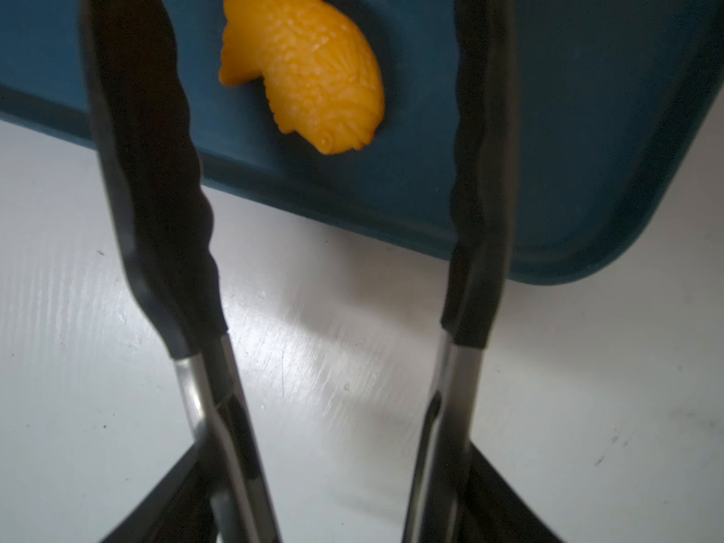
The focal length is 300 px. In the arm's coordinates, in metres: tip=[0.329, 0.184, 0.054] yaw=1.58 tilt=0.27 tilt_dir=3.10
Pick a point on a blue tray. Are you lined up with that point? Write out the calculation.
Blue tray: at (623, 64)
Where the gripper would land: (326, 364)
Offset right in the picture ≈ 0.106 m
Offset up in the picture ≈ 0.115 m
Picture right, in the arm's axes = (cos(yaw), sin(yaw)) = (cos(1.58), sin(1.58)) = (-0.009, 1.000)
Picture up, in the arm's axes = (-sin(yaw), cos(yaw)) = (-1.000, -0.009)
Move = offset right × picture right + offset up × picture up = 0.106 × (-0.009, 1.000) + 0.115 × (-1.000, -0.009) = (-0.116, 0.105) m
Target = tip + move = (0.329, 0.184) + (-0.116, 0.105) = (0.213, 0.289) m
Length of the move = √((-0.116)² + 0.105²) = 0.156 m
Lined up (within 0.02 m)? 0.156 ≥ 0.02, so no
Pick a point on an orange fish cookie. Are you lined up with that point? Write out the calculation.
Orange fish cookie: at (294, 42)
Where the gripper would land: (326, 364)
Offset right in the picture ≈ -0.012 m
Offset up in the picture ≈ 0.112 m
Picture right, in the arm's axes = (cos(yaw), sin(yaw)) = (cos(1.58), sin(1.58)) = (-0.009, 1.000)
Picture up, in the arm's axes = (-sin(yaw), cos(yaw)) = (-1.000, -0.009)
Move = offset right × picture right + offset up × picture up = -0.012 × (-0.009, 1.000) + 0.112 × (-1.000, -0.009) = (-0.112, -0.013) m
Target = tip + move = (0.329, 0.184) + (-0.112, -0.013) = (0.217, 0.171) m
Length of the move = √((-0.112)² + (-0.013)²) = 0.113 m
Lined up (within 0.02 m)? 0.113 ≥ 0.02, so no
